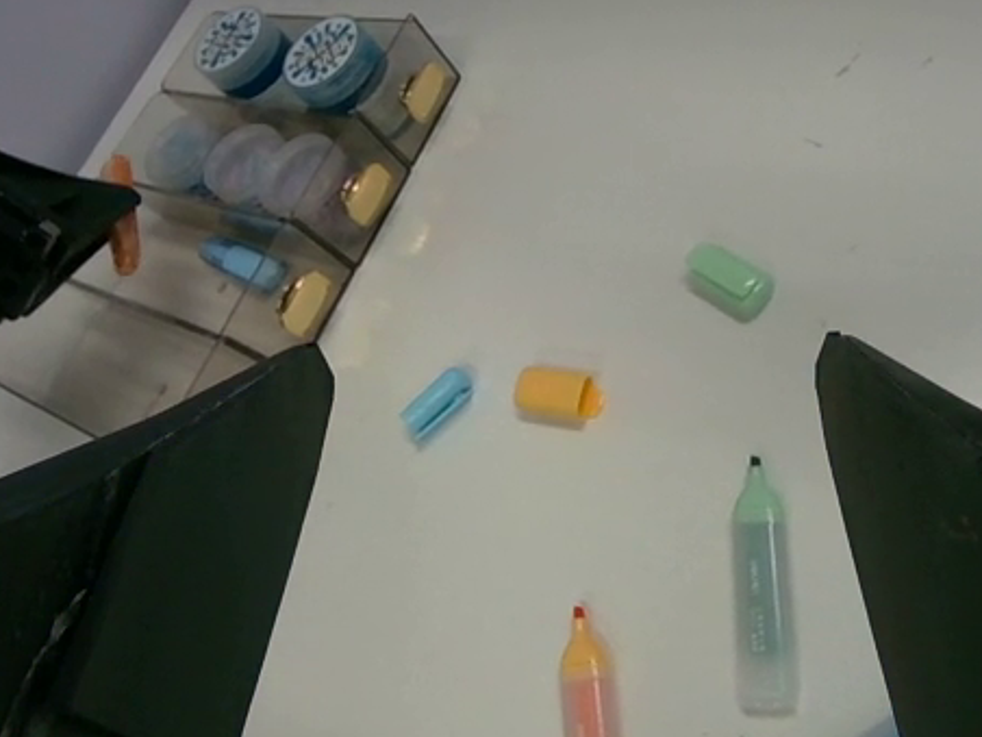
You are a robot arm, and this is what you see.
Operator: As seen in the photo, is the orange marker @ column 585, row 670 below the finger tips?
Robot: Yes.
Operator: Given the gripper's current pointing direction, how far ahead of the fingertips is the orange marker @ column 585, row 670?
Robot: 0.017 meters.
